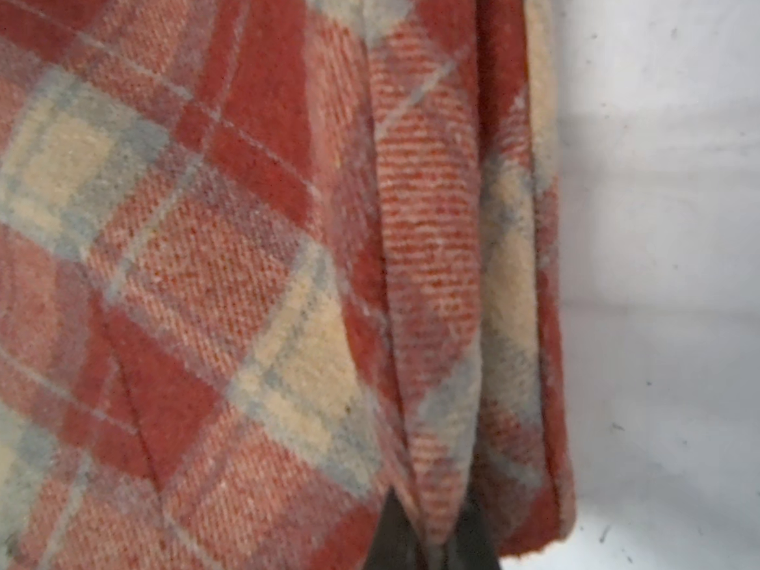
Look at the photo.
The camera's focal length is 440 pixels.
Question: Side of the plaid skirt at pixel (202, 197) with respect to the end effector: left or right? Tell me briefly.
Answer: Hmm, left.

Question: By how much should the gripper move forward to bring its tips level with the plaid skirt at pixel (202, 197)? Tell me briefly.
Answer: 4.7 cm along the approach axis.

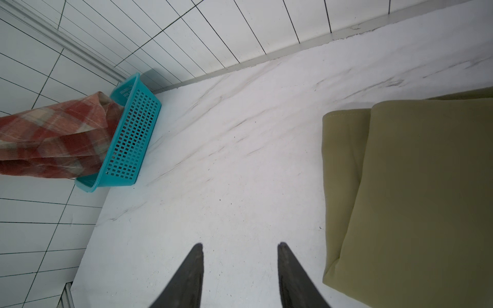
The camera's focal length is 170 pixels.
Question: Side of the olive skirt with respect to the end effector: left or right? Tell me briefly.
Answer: Hmm, right.

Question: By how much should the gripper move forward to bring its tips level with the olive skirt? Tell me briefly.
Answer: 6.5 cm along the approach axis.

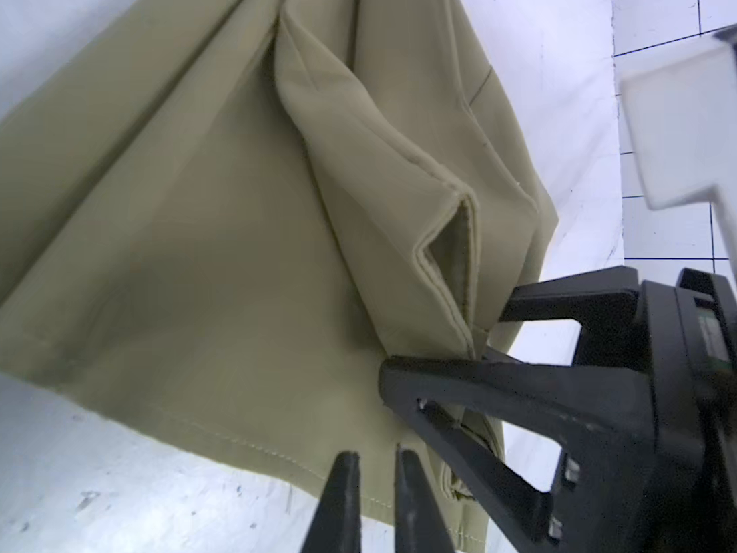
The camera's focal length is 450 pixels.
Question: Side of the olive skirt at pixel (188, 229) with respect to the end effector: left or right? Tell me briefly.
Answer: Hmm, left.

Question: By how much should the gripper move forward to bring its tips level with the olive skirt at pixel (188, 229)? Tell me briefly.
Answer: 5.0 cm along the approach axis.

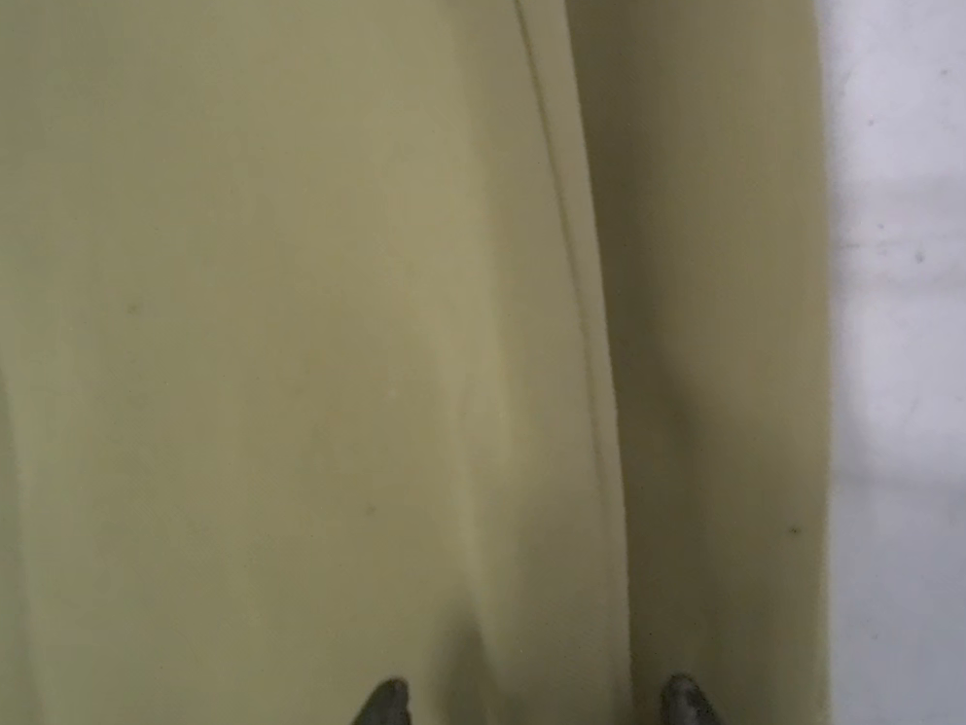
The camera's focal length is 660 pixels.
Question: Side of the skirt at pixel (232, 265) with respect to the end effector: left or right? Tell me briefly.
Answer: Hmm, left.

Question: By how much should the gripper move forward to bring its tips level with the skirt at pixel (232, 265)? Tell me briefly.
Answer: 5.2 cm along the approach axis.

